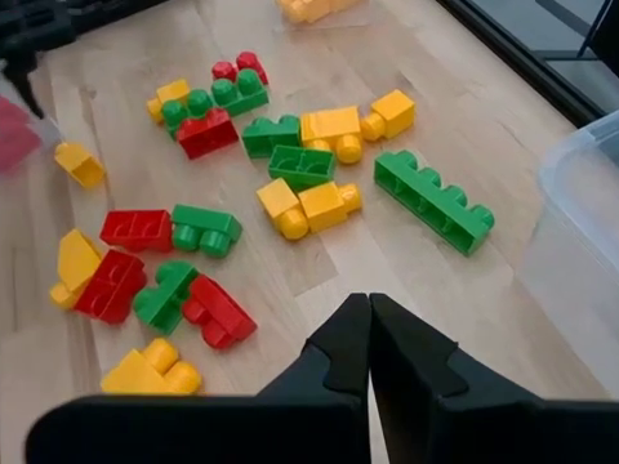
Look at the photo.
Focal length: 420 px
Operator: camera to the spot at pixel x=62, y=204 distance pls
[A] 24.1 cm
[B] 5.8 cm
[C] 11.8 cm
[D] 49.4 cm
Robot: D
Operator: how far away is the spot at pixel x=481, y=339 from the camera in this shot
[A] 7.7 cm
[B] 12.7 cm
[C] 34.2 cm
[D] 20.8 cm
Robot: C
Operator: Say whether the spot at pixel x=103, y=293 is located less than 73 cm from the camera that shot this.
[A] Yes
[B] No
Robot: A
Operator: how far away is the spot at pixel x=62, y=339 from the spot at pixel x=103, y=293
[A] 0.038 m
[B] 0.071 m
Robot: B
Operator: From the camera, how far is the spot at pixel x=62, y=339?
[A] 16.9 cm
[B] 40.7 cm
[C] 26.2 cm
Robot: B
